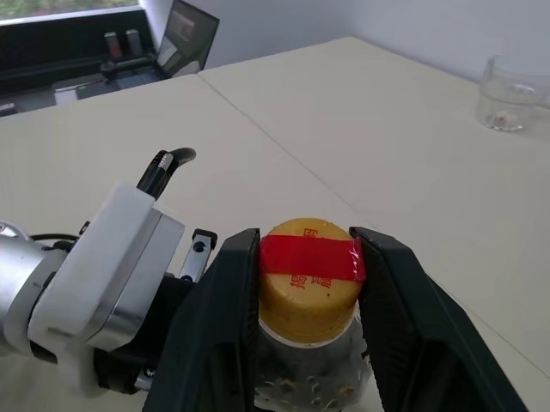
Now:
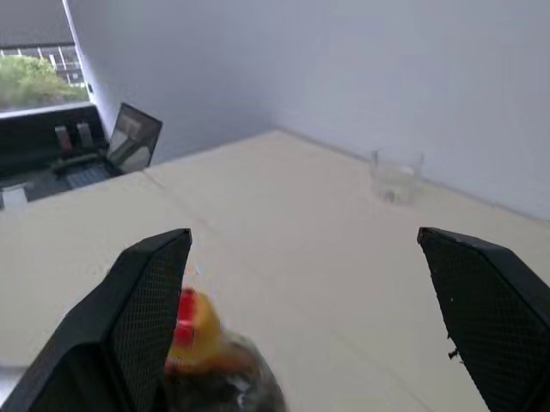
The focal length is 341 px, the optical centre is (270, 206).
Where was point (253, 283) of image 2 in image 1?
[327, 207]
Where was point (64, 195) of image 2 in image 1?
[113, 94]
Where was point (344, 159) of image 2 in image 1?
[434, 74]
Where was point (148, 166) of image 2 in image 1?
[201, 72]
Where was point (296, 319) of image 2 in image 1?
hidden
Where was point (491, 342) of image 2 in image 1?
on the gripper
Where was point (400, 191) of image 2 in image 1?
[513, 115]
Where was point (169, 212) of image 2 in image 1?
[227, 119]
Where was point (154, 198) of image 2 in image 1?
[209, 103]
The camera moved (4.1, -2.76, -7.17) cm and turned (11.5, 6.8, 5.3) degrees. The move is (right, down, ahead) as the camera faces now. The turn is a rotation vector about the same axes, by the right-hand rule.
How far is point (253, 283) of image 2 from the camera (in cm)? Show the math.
Match in image 1: (327, 207)
Lens distortion: small
Without the rotation = (327, 207) rotated by (-11.5, -6.8, -5.3) degrees = (290, 272)
Disparity in x = 290 - 253 = 37 px
Pixels from centre = 290 - 270 = 20 px
Depth = (focal length · move right - pixels from centre · move ahead) / disparity = (341 · 4.1 - 20 · (-7.17)) / 37 = (1398.1 - (-143.4)) / 37 = 1541.5 / 37 = 41.7 cm
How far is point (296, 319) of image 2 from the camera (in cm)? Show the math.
Match in image 1: hidden, so can't triangulate
Depth by eye ≈ 37.2 cm
